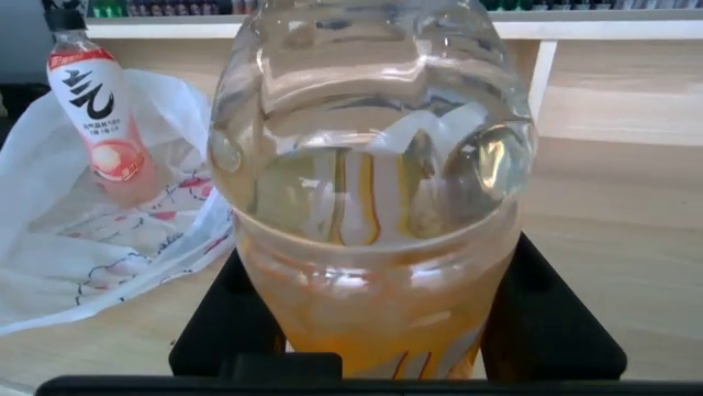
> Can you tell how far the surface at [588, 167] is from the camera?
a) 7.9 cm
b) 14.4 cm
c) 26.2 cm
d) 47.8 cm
d
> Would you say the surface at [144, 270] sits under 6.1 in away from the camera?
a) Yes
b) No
b
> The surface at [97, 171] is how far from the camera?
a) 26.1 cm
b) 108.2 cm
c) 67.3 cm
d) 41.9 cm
d
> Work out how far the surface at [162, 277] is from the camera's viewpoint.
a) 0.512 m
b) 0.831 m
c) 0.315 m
c
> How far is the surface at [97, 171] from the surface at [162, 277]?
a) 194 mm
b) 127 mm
a
